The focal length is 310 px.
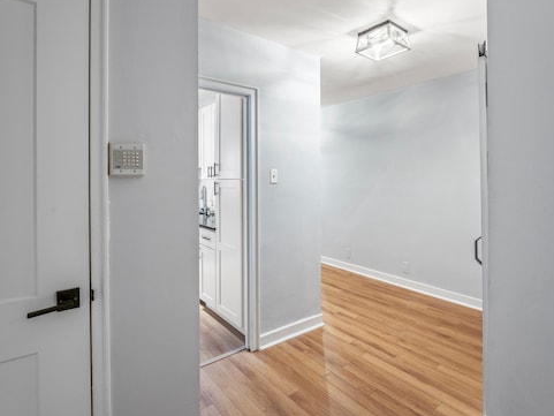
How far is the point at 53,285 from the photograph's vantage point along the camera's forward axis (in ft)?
3.29

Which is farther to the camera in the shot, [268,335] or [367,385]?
[268,335]

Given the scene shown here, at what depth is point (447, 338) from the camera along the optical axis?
277 cm

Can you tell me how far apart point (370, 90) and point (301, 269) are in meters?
2.59

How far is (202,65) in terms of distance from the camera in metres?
2.17

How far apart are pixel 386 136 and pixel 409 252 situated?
1.54 m

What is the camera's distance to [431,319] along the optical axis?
3133 millimetres

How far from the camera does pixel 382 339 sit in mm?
2723

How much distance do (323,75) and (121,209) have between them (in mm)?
2956

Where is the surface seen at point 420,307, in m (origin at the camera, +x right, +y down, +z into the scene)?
(1.55, 1.07, 3.45)

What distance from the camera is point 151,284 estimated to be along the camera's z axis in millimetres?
1206

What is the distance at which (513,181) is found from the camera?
59.4 inches

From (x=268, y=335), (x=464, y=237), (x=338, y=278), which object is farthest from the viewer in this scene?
(x=338, y=278)

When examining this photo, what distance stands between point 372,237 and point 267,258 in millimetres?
2289

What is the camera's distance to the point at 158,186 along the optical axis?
120 cm

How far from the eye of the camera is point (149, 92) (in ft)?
3.85

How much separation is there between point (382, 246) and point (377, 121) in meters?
1.69

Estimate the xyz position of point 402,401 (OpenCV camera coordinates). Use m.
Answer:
(0.77, 1.18, 1.95)

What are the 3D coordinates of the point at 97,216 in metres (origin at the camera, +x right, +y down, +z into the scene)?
(-0.63, 0.03, 1.06)

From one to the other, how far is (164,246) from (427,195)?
3432 millimetres

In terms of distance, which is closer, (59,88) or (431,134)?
(59,88)

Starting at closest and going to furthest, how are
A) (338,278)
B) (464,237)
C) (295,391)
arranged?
1. (295,391)
2. (464,237)
3. (338,278)

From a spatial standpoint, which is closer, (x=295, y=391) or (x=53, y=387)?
(x=53, y=387)
